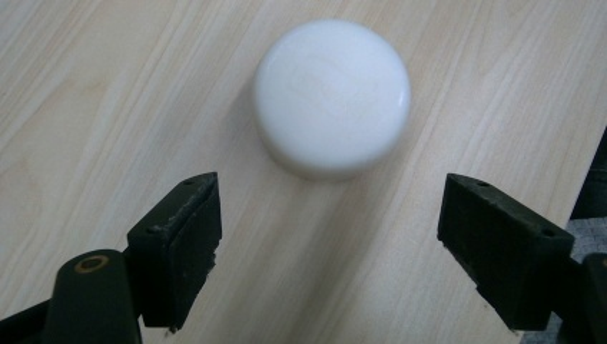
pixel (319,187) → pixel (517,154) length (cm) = 10.0
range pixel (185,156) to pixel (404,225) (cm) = 11.1
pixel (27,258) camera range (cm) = 14.5
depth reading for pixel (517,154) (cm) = 15.4
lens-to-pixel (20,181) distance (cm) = 14.9
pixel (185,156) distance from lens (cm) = 15.2
